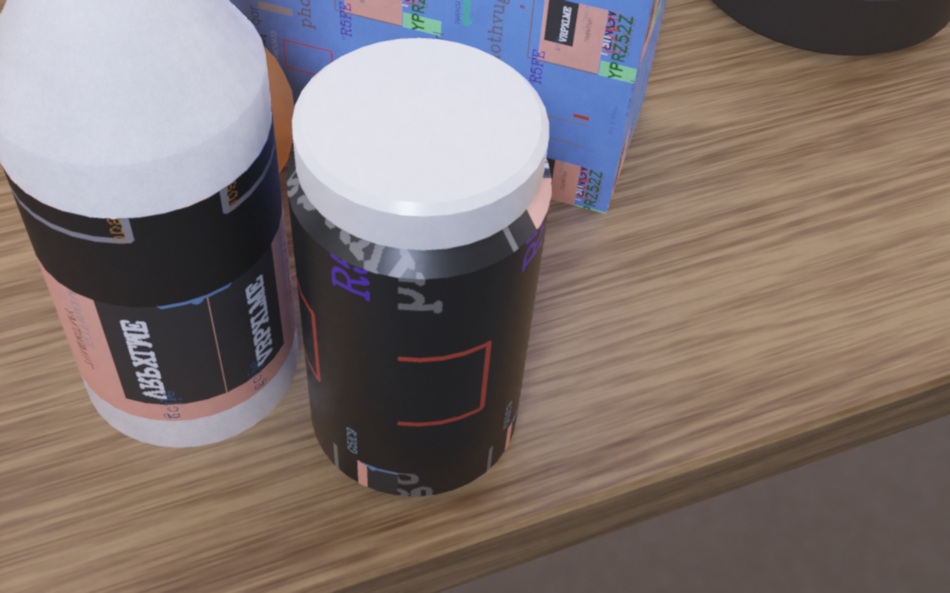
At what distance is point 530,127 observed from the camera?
0.26 m

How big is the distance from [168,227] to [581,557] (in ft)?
2.81

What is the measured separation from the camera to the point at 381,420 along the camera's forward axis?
30.3cm

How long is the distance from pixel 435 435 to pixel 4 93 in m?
0.14

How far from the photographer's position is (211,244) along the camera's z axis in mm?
284

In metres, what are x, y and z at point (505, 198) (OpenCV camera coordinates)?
(0.007, -0.021, 0.249)

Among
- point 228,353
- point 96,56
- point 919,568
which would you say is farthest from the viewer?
point 919,568

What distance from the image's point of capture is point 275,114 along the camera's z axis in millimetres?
375

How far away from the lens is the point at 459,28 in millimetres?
372

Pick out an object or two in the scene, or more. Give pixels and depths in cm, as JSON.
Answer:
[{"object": "jar", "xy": [417, 258], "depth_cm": 25.5}]

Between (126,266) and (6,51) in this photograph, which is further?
(126,266)

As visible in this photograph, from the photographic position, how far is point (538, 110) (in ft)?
0.86

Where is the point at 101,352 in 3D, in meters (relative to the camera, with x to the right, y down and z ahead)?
(-0.102, 0.015, 0.313)

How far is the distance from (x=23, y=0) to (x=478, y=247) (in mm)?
112

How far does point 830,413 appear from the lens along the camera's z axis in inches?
14.44

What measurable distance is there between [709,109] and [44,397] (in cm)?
27.0

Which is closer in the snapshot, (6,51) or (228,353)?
(6,51)

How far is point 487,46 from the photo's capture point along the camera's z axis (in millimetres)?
374
